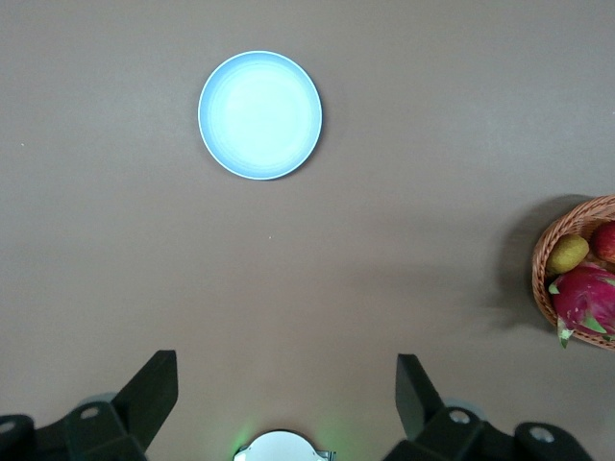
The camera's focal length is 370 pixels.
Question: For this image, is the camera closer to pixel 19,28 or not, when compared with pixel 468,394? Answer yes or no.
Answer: yes

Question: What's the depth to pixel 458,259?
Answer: 65.7cm

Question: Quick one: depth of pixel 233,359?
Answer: 70.5cm

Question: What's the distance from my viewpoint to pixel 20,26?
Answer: 59.6cm

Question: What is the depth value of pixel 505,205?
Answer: 63.7cm

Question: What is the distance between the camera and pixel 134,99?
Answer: 61.4cm

